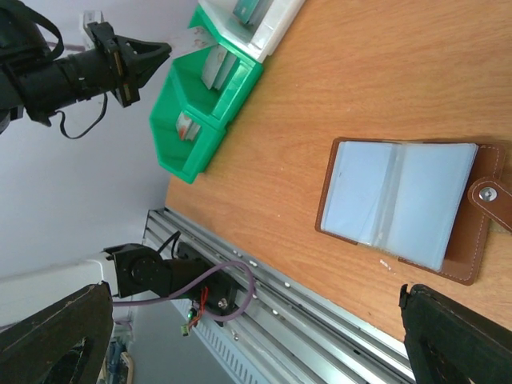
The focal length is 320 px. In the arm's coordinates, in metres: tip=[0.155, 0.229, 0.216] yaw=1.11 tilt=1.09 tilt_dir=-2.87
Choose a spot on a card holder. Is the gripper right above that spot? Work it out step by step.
Card holder: at (465, 250)
Spot straight below the gripper: (490, 287)
Offset right in the image ≈ -0.008 m
Offset up in the image ≈ 0.026 m
Image right, in the arm's axes = (cos(yaw), sin(yaw)) = (cos(1.11), sin(1.11)) = (0.445, 0.896)
Image up, in the arm's axes = (-sin(yaw), cos(yaw)) = (-0.896, 0.445)
Move = offset right × image right + offset up × image up = -0.008 × (0.445, 0.896) + 0.026 × (-0.896, 0.445) = (-0.027, 0.004) m
Goal = tip + move = (0.155, 0.229) + (-0.027, 0.004) = (0.128, 0.233) m
Length of the move = √((-0.027)² + 0.004²) = 0.027 m
Lined up (within 0.02 m)? 0.027 ≥ 0.02, so no
